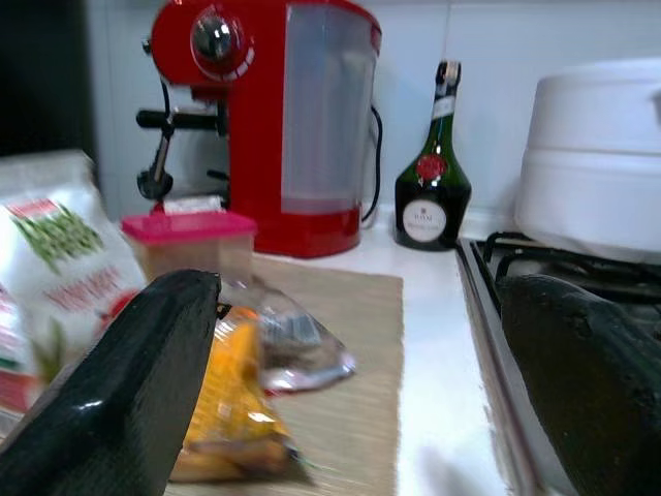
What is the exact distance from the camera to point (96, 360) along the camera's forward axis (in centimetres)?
6.1

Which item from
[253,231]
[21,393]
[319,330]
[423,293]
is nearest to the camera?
[21,393]

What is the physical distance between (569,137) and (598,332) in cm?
37.6

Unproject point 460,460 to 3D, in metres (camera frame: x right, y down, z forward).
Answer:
(0.056, 0.095, 0.181)

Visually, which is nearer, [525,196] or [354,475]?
[354,475]

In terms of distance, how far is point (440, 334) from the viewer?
0.301 metres

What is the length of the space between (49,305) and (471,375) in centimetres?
21.9

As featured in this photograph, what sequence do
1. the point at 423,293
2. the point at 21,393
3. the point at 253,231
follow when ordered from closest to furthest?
the point at 21,393
the point at 253,231
the point at 423,293

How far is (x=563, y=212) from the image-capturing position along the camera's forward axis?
0.389 meters

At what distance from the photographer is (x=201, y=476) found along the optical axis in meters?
0.144

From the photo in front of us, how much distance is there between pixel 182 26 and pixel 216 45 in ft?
0.155

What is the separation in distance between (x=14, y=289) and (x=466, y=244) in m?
0.477

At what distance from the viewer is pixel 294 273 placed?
1.345 ft

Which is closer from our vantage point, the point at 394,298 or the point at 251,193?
the point at 394,298

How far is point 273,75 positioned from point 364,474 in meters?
0.380

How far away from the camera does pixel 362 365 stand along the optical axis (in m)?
0.244

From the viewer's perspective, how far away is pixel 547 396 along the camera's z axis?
3.26 inches

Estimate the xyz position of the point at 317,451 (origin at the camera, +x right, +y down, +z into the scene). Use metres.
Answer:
(-0.006, 0.087, 0.173)

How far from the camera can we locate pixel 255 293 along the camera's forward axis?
0.701 ft

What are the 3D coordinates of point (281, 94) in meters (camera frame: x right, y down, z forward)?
(-0.051, -0.153, 0.433)

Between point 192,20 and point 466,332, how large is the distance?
405mm

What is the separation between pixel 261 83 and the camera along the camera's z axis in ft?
1.421

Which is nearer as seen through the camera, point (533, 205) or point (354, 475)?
point (354, 475)
